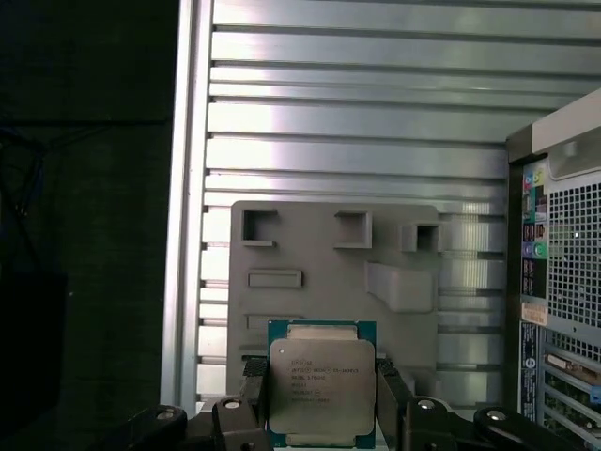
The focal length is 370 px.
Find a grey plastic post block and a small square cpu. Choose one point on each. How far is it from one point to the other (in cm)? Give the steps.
Grey plastic post block: at (418, 237), depth: about 38.3 cm
Small square cpu: at (322, 361), depth: about 14.9 cm
Offset in the image plane: about 12.2 cm
Depth offset = 38.3 - 14.9 = 23.4 cm
Distance = sqrt(offset in the image plane^2 + depth offset^2) = sqrt(12.2^2 + 23.4^2) = 26.4 cm
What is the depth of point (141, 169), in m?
1.252
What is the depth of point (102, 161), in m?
1.253
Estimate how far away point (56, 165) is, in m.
1.252
